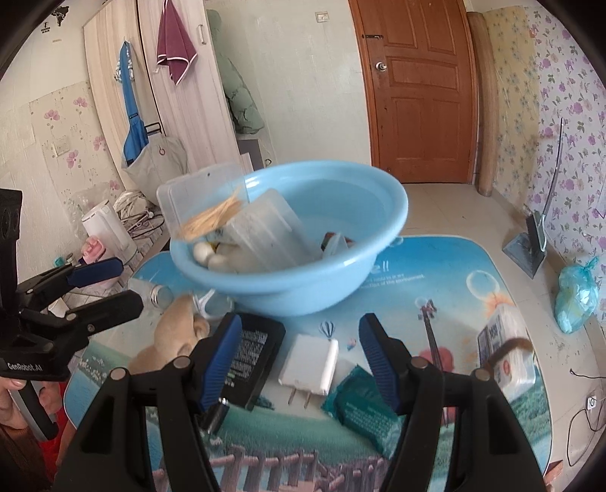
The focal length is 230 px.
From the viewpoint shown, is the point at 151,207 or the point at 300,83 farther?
the point at 300,83

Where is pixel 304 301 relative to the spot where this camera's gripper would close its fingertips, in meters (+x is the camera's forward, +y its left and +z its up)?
(0.063, -0.003, -0.002)

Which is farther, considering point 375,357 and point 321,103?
point 321,103

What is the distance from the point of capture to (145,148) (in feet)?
2.306

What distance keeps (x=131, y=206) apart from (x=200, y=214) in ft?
3.154

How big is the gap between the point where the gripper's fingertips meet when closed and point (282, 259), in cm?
8.3

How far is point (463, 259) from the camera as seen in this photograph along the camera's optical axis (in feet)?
0.803

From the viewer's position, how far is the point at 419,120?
123.6 centimetres

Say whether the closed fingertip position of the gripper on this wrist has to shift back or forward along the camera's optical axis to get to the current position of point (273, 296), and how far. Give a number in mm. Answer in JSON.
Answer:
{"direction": "forward", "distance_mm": 52}

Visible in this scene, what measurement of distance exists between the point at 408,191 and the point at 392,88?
2.421 feet

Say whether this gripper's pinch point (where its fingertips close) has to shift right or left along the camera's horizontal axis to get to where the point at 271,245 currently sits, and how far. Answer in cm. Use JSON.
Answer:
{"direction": "left", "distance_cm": 2.6}

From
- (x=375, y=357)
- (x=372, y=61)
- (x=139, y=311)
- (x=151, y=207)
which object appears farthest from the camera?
(x=372, y=61)

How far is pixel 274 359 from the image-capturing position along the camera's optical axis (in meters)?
0.185

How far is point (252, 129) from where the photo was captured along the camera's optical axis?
1129mm

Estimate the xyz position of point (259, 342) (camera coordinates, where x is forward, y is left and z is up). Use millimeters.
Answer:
(187, 35, -75)

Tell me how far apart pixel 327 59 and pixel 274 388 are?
1.611 meters

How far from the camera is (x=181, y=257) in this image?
18.3 cm

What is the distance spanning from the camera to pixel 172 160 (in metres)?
0.807

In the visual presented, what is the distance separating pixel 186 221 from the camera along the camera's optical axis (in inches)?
7.39

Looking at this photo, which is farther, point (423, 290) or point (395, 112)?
point (395, 112)

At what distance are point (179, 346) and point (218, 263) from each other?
81 mm

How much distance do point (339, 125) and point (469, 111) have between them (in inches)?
39.58

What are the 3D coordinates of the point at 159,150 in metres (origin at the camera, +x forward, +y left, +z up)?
(0.749, 0.571, 0.427)

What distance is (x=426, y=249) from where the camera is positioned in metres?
0.273

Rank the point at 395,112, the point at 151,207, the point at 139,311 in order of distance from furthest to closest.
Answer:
the point at 395,112, the point at 151,207, the point at 139,311

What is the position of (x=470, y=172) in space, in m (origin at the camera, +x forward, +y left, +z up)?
(1.397, -1.351, 0.660)

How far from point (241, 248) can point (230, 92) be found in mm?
1141
